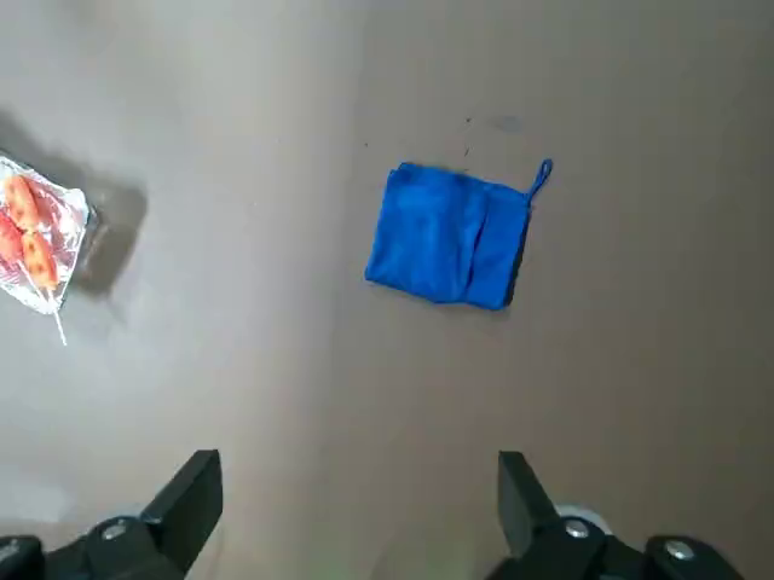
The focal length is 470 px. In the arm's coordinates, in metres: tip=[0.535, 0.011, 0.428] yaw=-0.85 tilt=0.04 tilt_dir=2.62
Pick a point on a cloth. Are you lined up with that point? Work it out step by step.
Cloth: pixel (450, 228)
Spot straight below the gripper: (397, 292)
Error right in the picture ~ 0.062 m
Error up in the picture ~ 0.076 m
Picture right, in the arm's axes = (cos(yaw), sin(yaw)) = (cos(-0.85), sin(-0.85)) = (0.660, -0.751)
Picture up, in the arm's axes = (-sin(yaw), cos(yaw)) = (0.751, 0.660)
Move = error right * picture right + error up * picture up = 0.062 * (0.660, -0.751) + 0.076 * (0.751, 0.660) = (0.098, 0.004) m
Goal = tip + move = (0.535, 0.011) + (0.098, 0.004) = (0.633, 0.015) m
Length of the move = sqrt(0.098**2 + 0.004**2) = 0.098 m
Lined up (within 0.02 m)? 0.098 >= 0.02, so no
